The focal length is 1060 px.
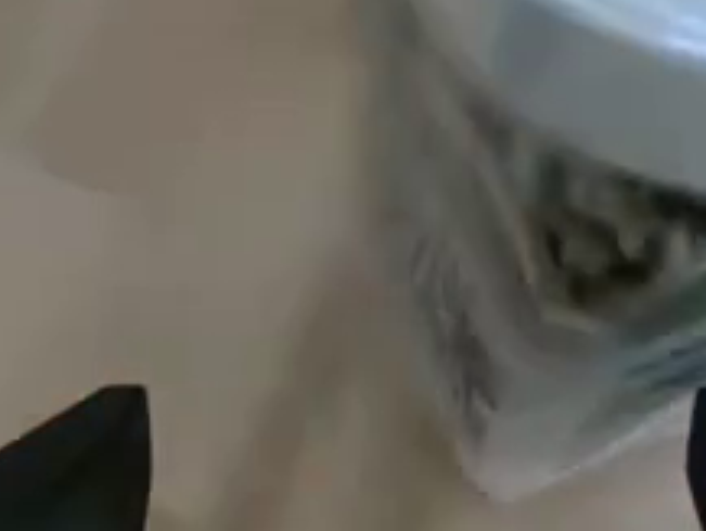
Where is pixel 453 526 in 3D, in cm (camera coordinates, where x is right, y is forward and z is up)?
(1.4, 14.5, -3.5)

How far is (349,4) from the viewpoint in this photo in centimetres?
17.6

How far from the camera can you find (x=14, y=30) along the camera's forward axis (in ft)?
0.583

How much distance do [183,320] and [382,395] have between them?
32 millimetres

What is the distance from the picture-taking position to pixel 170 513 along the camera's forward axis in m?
0.147

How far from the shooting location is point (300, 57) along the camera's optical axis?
173mm

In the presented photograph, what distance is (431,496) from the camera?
0.146 meters

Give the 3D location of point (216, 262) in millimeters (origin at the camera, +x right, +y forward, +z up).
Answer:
(-21, 160, 1)

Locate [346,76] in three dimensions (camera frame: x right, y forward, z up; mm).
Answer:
(-1, 171, 31)

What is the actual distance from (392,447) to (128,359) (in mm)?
41

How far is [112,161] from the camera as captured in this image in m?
0.168

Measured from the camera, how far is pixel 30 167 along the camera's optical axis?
0.168 metres

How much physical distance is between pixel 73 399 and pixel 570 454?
7.1 centimetres

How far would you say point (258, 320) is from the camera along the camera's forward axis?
0.514 feet

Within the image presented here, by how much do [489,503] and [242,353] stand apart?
0.135 ft

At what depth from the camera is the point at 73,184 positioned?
0.546ft
